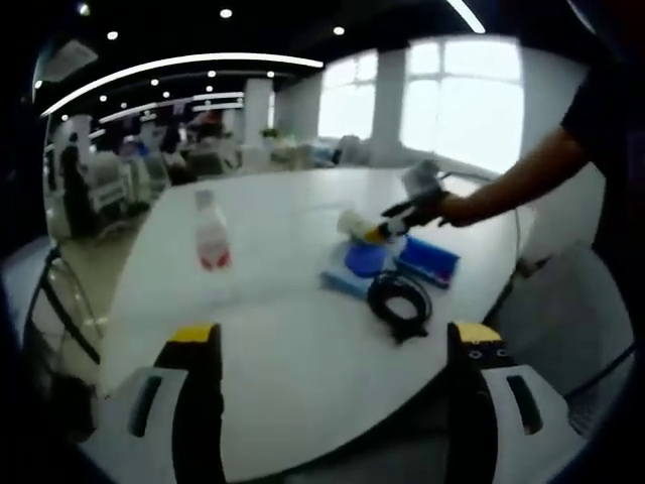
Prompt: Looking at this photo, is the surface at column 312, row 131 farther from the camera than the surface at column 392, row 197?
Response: yes

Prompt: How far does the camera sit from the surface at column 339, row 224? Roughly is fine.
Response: 19 inches

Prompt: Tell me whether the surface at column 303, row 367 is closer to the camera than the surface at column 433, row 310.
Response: yes

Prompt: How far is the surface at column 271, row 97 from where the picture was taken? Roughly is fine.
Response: 185 inches

